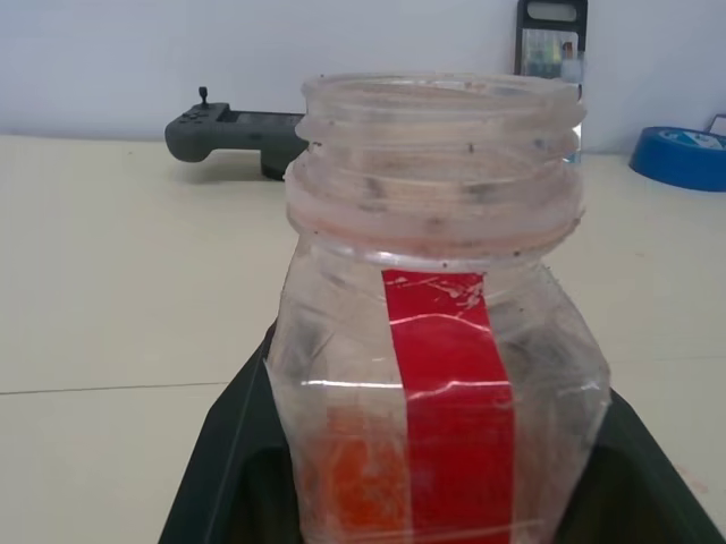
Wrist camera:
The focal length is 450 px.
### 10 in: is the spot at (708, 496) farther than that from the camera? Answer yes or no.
no

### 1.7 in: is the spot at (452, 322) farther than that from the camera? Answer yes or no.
yes

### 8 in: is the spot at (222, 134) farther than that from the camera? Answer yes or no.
yes

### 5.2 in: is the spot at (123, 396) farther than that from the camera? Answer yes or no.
yes

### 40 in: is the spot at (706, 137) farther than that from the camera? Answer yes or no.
no

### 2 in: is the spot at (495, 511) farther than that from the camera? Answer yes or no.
yes

